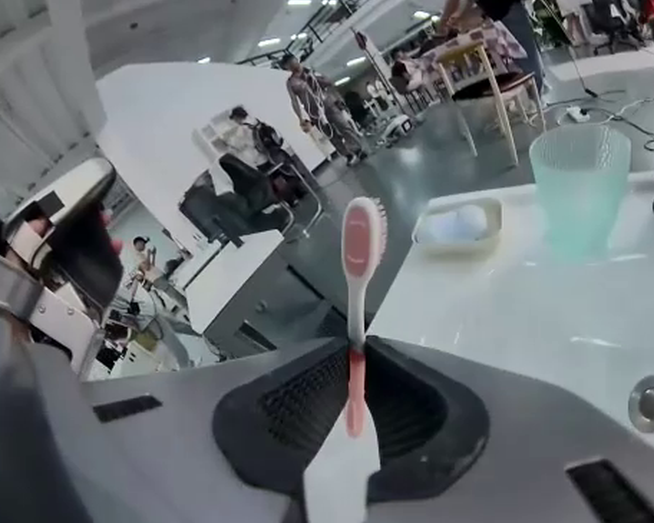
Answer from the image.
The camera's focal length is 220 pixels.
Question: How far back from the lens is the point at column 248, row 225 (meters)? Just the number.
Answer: 2.21

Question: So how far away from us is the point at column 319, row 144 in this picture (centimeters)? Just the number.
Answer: 407

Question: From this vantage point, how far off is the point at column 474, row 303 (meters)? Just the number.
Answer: 0.17

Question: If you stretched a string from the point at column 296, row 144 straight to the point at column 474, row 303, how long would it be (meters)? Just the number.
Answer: 4.34

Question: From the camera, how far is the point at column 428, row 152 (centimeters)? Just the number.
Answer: 161

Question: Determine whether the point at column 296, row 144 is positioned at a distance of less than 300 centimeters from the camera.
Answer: No.

